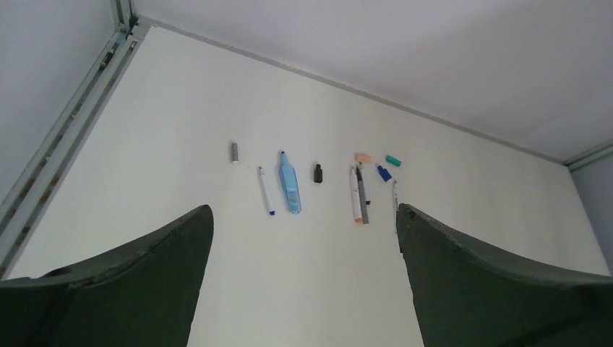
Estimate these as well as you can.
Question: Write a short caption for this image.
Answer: Small pen-like items scattered on a white surface

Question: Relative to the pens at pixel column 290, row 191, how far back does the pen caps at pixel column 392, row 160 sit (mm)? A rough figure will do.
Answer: 121 millimeters

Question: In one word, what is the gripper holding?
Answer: Nothing

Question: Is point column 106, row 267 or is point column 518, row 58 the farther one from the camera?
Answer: point column 518, row 58

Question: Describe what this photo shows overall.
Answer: A mostly bare white surface has a loose group of small items near its middle, including several thin pen-like sticks, a blue bottle-shaped item and a few little pieces in dark, orange, teal and blue colours. Two dark gripper fingers reach in from the lower left and lower right. Pale walls or panels border the surface, with a grey metal rail along the left.

